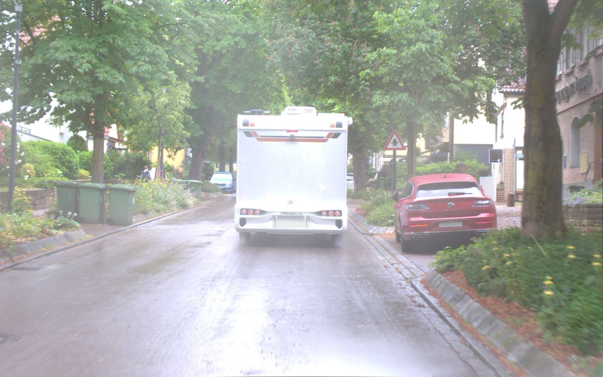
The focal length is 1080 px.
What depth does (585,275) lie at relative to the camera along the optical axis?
30.0ft

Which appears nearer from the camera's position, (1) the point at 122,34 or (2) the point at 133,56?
(1) the point at 122,34

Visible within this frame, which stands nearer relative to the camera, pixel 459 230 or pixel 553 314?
pixel 553 314

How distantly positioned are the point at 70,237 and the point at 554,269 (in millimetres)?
13441

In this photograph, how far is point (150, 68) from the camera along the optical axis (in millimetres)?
28330

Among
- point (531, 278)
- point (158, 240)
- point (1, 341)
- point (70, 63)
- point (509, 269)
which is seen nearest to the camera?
point (1, 341)

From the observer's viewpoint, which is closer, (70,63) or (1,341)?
(1,341)

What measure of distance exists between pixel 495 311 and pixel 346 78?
20759mm

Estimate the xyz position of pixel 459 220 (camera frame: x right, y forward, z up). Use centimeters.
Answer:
(291, 1962, -64)

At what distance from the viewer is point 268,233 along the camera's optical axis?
2089 cm

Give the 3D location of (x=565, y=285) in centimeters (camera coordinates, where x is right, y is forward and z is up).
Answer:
(228, 922, -86)

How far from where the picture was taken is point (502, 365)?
8706 mm

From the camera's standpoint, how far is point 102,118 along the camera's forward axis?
1216 inches

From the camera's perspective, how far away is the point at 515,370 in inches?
331

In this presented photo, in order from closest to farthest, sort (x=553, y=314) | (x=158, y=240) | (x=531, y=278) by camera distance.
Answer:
(x=553, y=314) < (x=531, y=278) < (x=158, y=240)

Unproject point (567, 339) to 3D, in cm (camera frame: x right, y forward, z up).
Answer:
(211, 848, -121)

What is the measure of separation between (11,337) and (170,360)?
1.94m

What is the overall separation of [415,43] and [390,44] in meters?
3.63

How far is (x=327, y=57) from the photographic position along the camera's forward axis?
3125 centimetres

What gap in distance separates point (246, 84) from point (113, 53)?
1096 inches

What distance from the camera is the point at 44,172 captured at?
4023cm

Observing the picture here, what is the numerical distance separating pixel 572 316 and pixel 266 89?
4921 centimetres

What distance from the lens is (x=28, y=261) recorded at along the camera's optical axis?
17.4 metres
